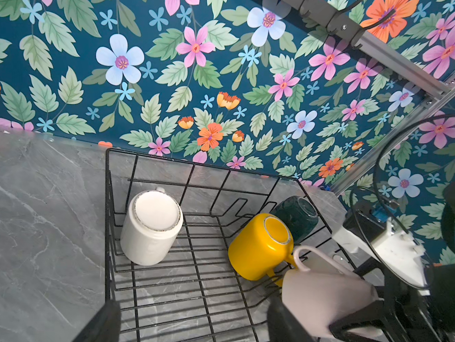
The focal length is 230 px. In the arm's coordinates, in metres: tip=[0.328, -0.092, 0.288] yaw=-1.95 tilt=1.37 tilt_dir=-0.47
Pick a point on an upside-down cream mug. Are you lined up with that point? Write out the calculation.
Upside-down cream mug: at (153, 229)
Spot straight below the gripper: below the picture
Gap right in the picture ≈ 0.002 m
Gap up in the picture ≈ 0.161 m
Picture right, in the arm's axes = (cos(yaw), sin(yaw)) = (cos(-1.95), sin(-1.95)) = (-0.370, -0.929)
Picture up, in the arm's axes = (-sin(yaw), cos(yaw)) = (0.929, -0.370)
Move = gap right × picture right + gap up × picture up = 0.002 × (-0.370, -0.929) + 0.161 × (0.929, -0.370) = (0.149, -0.061) m
Target = tip + move = (0.328, -0.092) + (0.149, -0.061) = (0.477, -0.153) m
Distance to move = √(0.149² + (-0.061)²) = 0.161 m
Lined up (within 0.02 m)? 0.161 ≥ 0.02, so no
